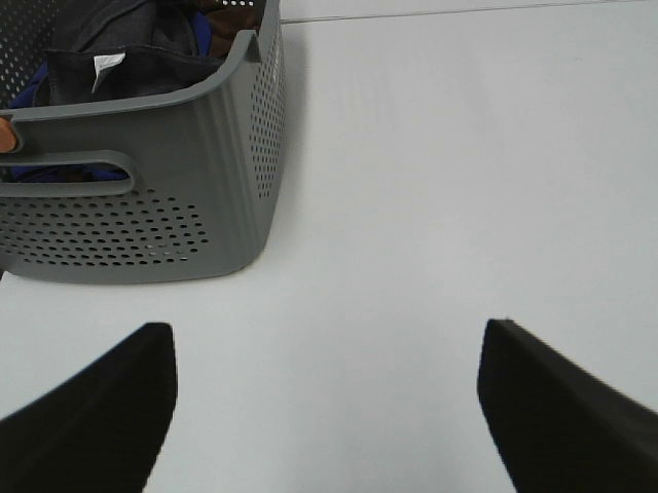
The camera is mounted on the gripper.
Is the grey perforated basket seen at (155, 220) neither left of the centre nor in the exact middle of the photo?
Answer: no
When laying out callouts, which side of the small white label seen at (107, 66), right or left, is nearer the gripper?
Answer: right
